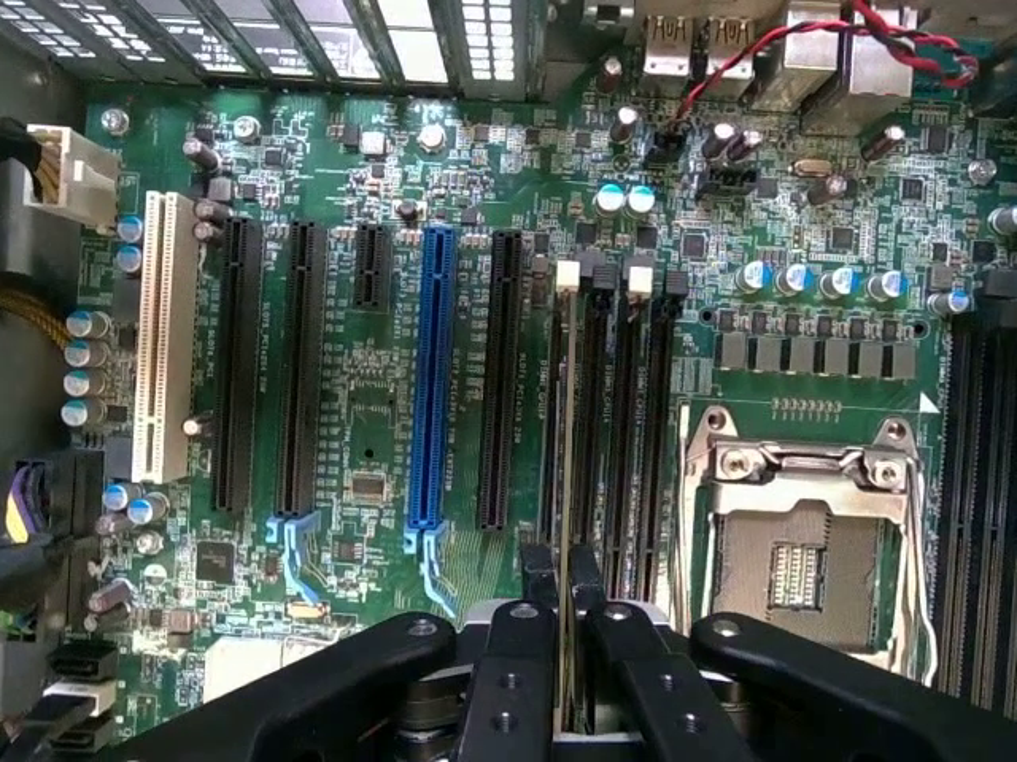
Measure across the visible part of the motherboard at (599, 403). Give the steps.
Physical size ≈ 26.7 cm
Opposite edges: (73, 410), (947, 399)
Size in pixels = √((947 − 73)² + (410 − 399)²) = 874 px
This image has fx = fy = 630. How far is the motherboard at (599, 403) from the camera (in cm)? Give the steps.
Distance = focal length × physical size / size in pixels = 630 × 26.7 / 874 = 19.2 cm
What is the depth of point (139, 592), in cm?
19.7
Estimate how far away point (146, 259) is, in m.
0.179
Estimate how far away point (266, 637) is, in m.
0.196
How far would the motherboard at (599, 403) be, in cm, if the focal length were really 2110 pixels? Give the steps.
Distance = focal length × physical size / size in pixels = 2110 × 26.7 / 874 = 64.5 cm
